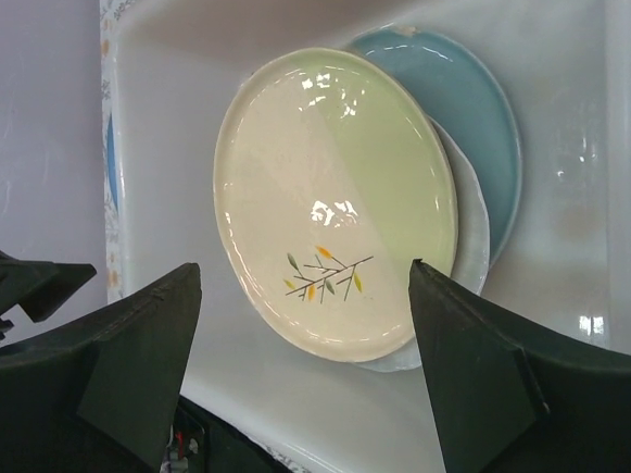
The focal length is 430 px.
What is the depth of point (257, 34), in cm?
35.9
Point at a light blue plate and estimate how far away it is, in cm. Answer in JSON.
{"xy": [450, 82], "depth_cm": 27.5}
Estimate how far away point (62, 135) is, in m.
0.760
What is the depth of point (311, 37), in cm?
36.1
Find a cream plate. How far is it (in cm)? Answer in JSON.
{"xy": [336, 193], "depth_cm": 28.0}
